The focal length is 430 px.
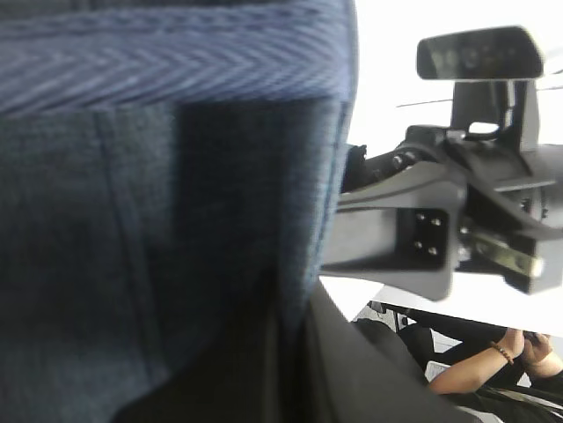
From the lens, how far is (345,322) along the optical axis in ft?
0.294

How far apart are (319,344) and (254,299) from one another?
22 millimetres

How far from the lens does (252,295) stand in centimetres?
10.0

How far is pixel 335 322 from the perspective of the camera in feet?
0.290

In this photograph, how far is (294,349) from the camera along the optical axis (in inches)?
3.66

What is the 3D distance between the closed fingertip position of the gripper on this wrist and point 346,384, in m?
0.055

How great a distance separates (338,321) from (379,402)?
29 millimetres

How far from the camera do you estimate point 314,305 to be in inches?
3.77

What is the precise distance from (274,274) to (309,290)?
0.047 ft

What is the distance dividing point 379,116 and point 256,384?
2.222 ft

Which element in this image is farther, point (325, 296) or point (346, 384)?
point (325, 296)

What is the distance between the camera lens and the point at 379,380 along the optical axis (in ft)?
0.224

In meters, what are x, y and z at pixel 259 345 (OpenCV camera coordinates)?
(-0.004, 0.027, 0.079)

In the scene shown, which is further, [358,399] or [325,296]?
[325,296]

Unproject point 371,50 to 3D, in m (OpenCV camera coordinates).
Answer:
(0.141, -0.228, 0.678)

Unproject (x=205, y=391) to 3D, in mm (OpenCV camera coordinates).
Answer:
(-11, 28, 63)

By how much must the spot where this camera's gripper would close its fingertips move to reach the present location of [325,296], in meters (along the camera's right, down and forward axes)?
(0.008, -0.009, -0.020)

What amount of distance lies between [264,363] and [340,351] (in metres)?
0.014

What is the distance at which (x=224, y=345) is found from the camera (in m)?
0.079

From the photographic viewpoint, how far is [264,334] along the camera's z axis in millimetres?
83

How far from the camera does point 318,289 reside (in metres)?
0.104

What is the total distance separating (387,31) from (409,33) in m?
0.079
